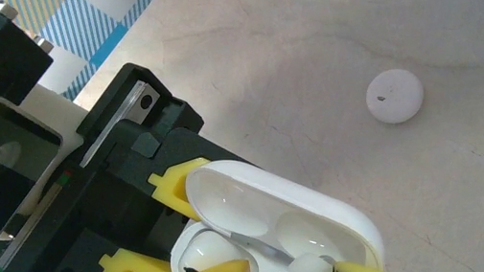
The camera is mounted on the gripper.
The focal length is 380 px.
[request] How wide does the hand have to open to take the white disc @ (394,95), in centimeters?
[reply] About 4.8 centimeters across.
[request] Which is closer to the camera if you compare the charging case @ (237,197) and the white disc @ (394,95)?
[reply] Closer: the charging case
